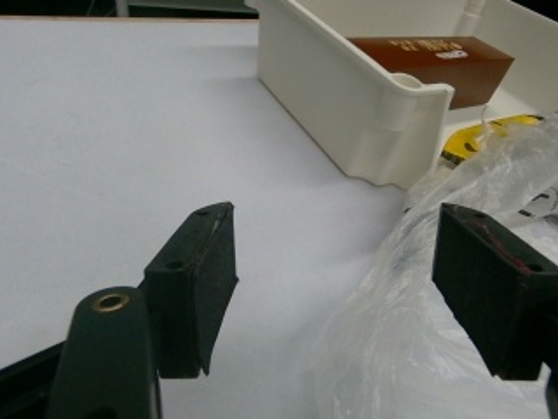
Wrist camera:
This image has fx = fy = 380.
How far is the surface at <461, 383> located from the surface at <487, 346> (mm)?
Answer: Best guess: 104 millimetres.
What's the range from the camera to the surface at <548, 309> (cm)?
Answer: Around 6.7 centimetres.
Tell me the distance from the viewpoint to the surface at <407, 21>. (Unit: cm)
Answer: Around 39.3 centimetres.
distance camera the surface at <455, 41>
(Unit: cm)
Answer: 34.7 centimetres.
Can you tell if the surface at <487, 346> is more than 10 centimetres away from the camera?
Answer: No.
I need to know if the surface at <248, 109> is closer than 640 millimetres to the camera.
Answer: Yes.
